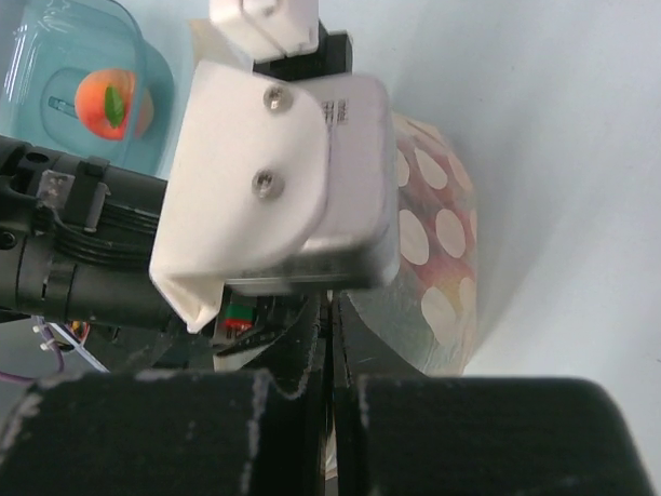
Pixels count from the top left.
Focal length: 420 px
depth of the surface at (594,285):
12.5 in
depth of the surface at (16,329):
23.8 in
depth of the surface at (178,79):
18.6 in
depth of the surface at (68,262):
5.5 in
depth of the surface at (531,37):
12.9 in
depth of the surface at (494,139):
13.5 in
